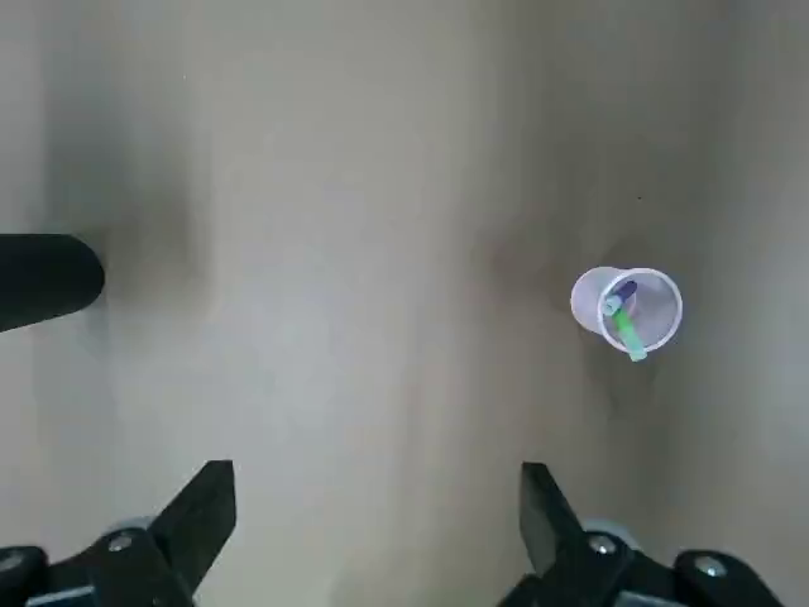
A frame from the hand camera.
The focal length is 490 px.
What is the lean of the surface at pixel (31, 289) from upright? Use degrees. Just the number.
4
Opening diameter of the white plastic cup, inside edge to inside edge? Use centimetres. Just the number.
8.0
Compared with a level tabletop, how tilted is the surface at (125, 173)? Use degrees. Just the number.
0
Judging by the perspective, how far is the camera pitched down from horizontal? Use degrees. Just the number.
82
